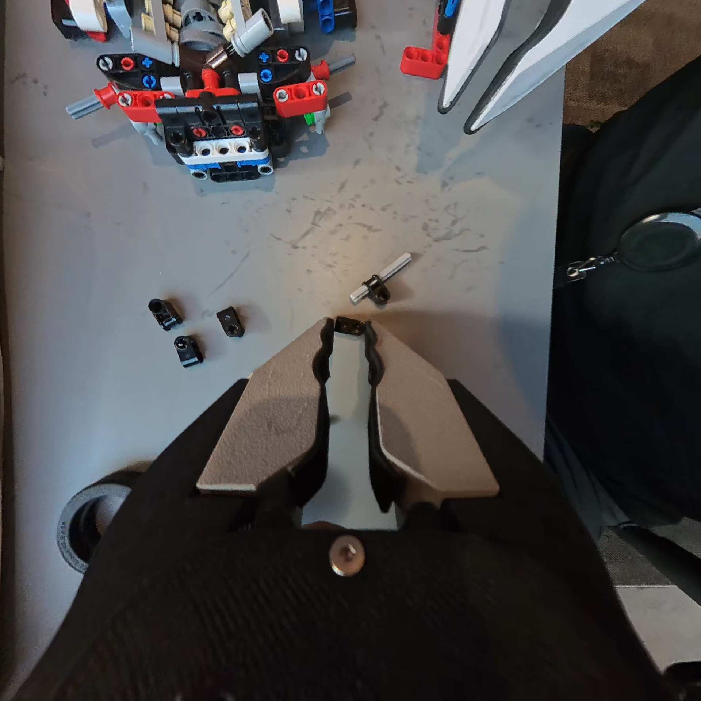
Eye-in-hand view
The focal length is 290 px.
<question>how far is the red L-shaped beam located at (422, 60) from the small black connector located at (351, 326) in real life
Answer in inches. Leave out the unit.</question>
<answer>5.8</answer>
<question>I'm checking: the partly built model located at (212, 114) further than 2in from the camera? Return a boolean.</question>
<answer>true</answer>
<question>Tell me how far into the scene the point at (169, 483) sits, measured from the camera. Answer in inches. Leave out the unit.</question>
<answer>2.5</answer>
